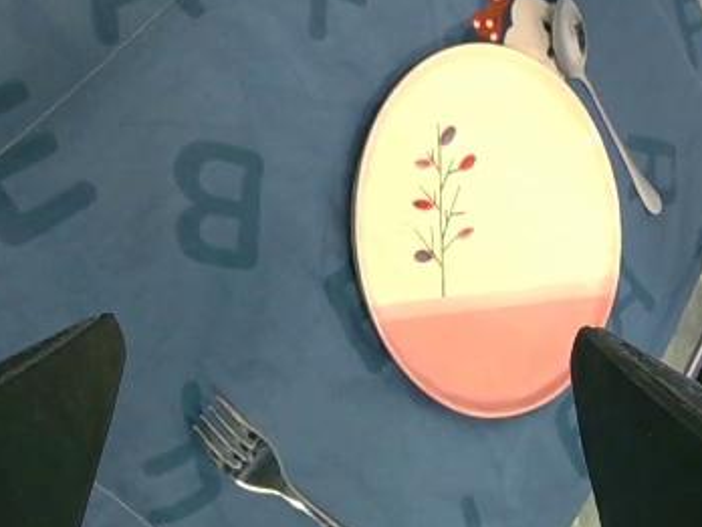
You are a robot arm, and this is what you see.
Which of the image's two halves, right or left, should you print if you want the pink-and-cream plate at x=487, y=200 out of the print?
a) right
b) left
b)
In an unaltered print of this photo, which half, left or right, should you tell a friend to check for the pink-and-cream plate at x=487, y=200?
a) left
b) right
b)
